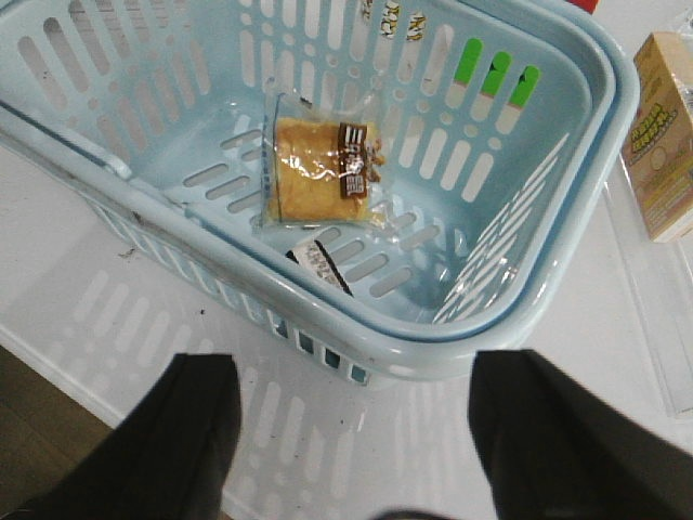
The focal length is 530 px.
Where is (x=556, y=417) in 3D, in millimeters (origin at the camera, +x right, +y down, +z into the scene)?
(36, 29, 91)

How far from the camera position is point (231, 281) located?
0.685ft

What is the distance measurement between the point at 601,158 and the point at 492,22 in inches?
4.48

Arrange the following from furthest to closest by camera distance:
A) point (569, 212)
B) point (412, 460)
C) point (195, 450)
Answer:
point (412, 460)
point (569, 212)
point (195, 450)

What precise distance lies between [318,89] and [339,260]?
136 mm

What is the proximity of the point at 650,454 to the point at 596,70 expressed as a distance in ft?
0.843

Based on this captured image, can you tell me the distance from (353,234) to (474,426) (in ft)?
1.039

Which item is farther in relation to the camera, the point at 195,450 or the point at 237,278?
the point at 237,278

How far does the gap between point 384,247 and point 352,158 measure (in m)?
0.079

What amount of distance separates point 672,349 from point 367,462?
0.814 feet

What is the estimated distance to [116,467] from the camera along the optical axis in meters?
0.079

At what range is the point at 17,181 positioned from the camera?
1.405 ft

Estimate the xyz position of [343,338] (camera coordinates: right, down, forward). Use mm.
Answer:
(0, 33, 195)

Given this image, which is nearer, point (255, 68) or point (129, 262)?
point (129, 262)

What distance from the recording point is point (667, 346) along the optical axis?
40.7cm

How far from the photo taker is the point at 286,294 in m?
0.198

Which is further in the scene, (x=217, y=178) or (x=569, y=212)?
(x=217, y=178)

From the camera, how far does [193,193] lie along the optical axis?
428 mm

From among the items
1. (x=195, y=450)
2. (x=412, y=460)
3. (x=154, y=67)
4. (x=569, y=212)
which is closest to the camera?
(x=195, y=450)

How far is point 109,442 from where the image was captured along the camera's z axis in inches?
3.34

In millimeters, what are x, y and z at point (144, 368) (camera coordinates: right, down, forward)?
(-136, 83, 366)

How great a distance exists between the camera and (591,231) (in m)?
0.452

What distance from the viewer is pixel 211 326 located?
38.5cm
